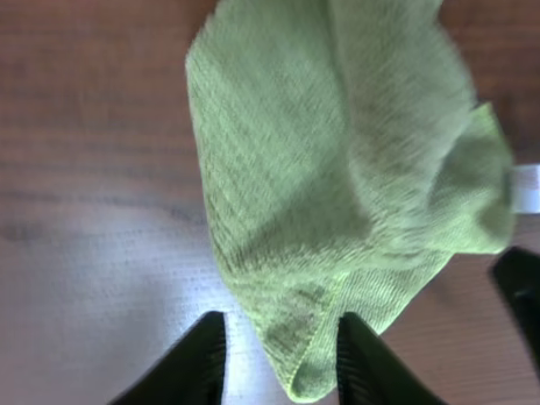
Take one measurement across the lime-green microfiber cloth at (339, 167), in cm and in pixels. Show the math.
Actual size ≈ 15.4 cm
Endpoints: (208, 218), (491, 109)
Size in the image = sqrt((491 - 208)^2 + (218 - 109)^2) = 303 px
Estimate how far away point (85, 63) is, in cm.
16.7
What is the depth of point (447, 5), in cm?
18.0
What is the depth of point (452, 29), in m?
0.183
